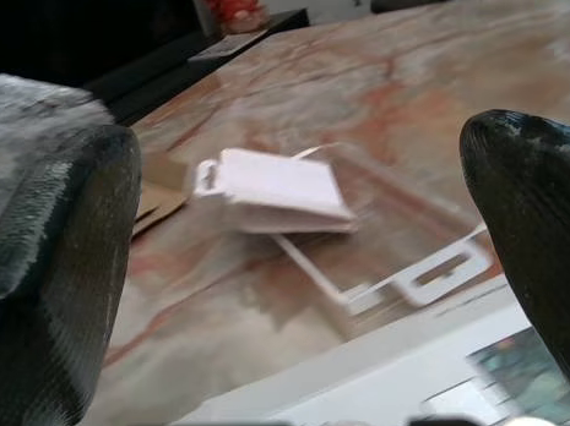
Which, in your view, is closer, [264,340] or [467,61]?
[264,340]

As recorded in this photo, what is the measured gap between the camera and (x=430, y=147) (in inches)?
14.89

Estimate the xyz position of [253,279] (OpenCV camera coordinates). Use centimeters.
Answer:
(-1.9, 4.0, 30.0)

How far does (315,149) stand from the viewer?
1.404 feet

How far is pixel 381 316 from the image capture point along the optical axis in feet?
0.795

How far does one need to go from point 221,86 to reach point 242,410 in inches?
22.47

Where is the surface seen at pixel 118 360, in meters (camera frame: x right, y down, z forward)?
(-0.091, 0.080, 0.271)

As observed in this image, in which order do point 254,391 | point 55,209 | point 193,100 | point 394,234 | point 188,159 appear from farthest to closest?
point 193,100 → point 188,159 → point 394,234 → point 254,391 → point 55,209

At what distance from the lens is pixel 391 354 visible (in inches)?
8.35

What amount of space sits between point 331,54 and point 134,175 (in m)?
0.646

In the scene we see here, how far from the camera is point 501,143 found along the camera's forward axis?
3.37 inches

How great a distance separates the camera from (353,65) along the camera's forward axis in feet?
2.037

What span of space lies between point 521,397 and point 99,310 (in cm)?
15.6

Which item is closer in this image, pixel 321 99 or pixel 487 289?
pixel 487 289

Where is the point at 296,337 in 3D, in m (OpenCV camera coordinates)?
(0.005, 0.061, 0.249)

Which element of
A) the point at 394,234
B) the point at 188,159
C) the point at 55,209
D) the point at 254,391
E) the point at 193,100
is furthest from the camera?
the point at 193,100

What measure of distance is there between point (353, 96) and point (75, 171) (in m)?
0.481

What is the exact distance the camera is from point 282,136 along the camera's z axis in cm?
48.0

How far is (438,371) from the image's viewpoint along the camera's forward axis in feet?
0.643

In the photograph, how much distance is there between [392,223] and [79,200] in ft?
0.847

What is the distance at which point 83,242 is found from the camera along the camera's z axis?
0.219 ft

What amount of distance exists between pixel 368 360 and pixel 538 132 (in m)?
0.156

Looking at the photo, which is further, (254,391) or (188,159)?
(188,159)
